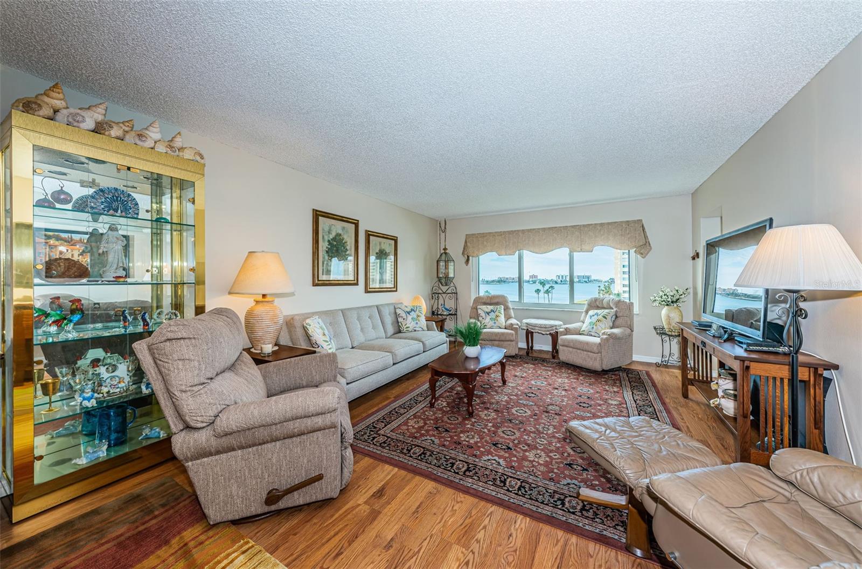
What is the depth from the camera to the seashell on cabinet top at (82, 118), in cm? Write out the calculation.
Edges: (56, 112), (96, 122)
Physical span across the view ~ 23.4 cm
Span in pixels = sqrt((96 - 56)**2 + (122 - 112)**2) = 41 px
Focal length ~ 320 px
Depth = focal length * physical span / span in pixels = 320 * 23.4 / 41 = 182.6 cm
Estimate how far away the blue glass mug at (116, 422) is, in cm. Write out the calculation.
Edges: (116, 404), (116, 446)
Physical span across the view ~ 26.6 cm
Span in pixels = 446 - 404 = 42 px
Depth = focal length * physical span / span in pixels = 320 * 26.6 / 42 = 202.7 cm
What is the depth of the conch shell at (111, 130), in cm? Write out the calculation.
Edges: (94, 130), (133, 129)
Physical span across the view ~ 23.7 cm
Span in pixels = sqrt((133 - 94)**2 + (130 - 129)**2) = 39 px
Depth = focal length * physical span / span in pixels = 320 * 23.7 / 39 = 194.5 cm
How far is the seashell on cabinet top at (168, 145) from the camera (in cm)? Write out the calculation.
Edges: (154, 143), (182, 143)
Physical span across the view ~ 19.4 cm
Span in pixels = 182 - 154 = 28 px
Depth = focal length * physical span / span in pixels = 320 * 19.4 / 28 = 221.7 cm
